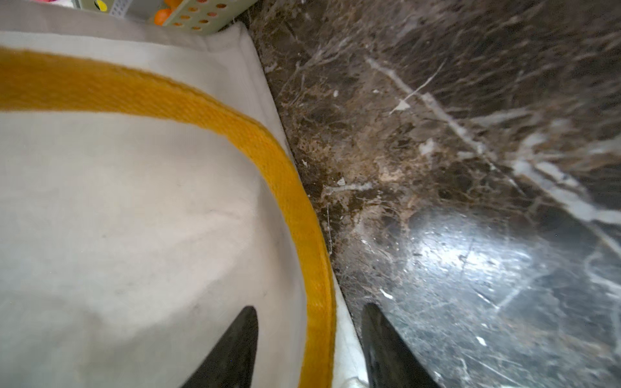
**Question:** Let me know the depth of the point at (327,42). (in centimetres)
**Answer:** 14.5 cm from the camera.

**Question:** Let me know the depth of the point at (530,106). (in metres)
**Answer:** Around 0.094 m.

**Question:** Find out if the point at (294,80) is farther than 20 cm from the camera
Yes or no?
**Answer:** no

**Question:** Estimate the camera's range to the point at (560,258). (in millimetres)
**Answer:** About 99 mm.

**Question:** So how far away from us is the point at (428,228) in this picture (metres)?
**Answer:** 0.133 m.

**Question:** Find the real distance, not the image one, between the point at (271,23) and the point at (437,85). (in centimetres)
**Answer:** ~13.3 cm

